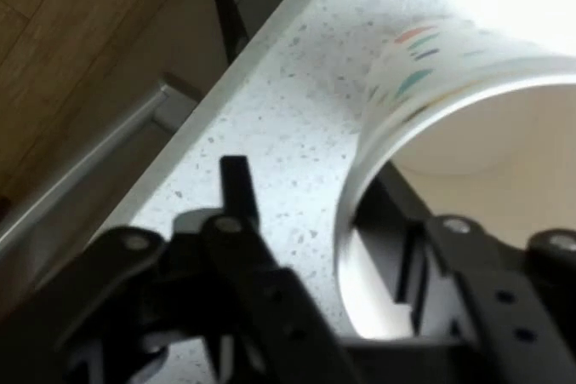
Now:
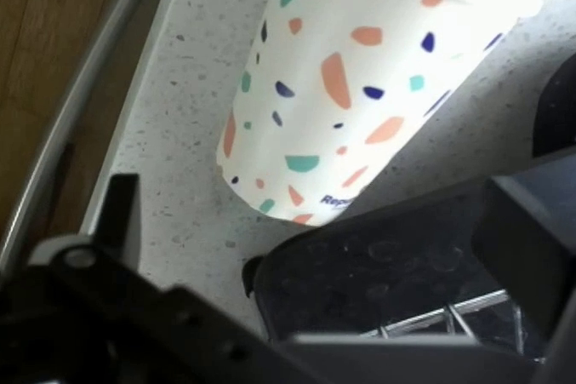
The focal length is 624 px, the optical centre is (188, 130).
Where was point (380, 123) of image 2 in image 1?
hidden
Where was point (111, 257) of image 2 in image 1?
on the gripper
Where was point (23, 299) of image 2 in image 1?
on the gripper
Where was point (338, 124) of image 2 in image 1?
hidden
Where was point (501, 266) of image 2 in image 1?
on the gripper
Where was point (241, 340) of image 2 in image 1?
on the gripper
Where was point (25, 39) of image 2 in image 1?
out of view
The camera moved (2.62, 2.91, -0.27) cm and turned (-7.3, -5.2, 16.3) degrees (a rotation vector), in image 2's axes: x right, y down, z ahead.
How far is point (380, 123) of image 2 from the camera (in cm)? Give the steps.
Match in image 1: hidden, so can't triangulate
Depth ≈ 21.0 cm
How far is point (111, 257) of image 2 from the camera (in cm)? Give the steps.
Match in image 1: it moves with the camera, so can't triangulate
Depth ≈ 11.7 cm
